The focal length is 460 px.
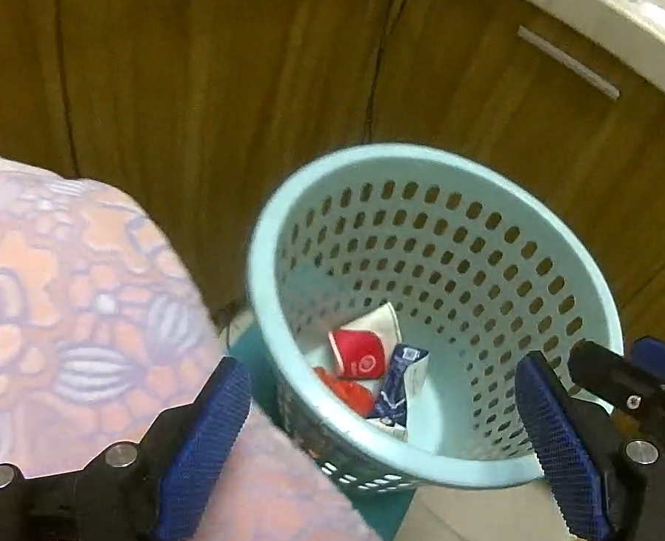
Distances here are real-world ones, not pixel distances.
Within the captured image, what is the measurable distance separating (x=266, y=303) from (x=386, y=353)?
10.52 inches

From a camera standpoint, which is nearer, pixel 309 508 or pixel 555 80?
pixel 309 508

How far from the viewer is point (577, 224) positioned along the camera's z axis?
526 mm

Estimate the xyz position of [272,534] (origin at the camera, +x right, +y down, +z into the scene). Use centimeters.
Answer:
(-2.3, 8.9, 13.5)

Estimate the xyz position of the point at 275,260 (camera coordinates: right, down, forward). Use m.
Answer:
(-0.034, -0.006, 0.265)

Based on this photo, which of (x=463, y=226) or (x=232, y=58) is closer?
(x=463, y=226)

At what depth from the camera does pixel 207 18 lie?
39.7 cm

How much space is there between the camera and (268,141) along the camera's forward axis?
0.62 metres

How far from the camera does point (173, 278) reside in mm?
196

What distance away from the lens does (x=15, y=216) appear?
176mm

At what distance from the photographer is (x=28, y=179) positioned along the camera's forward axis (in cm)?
19.6

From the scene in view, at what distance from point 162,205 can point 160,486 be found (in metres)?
0.53

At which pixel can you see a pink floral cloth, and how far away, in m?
[37, 319], 0.155 m

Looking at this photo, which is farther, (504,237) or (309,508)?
(504,237)

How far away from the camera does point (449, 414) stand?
0.46 meters

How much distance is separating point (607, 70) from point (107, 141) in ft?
1.79

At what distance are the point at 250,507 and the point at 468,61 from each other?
56.0cm

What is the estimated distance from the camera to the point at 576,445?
0.07 m
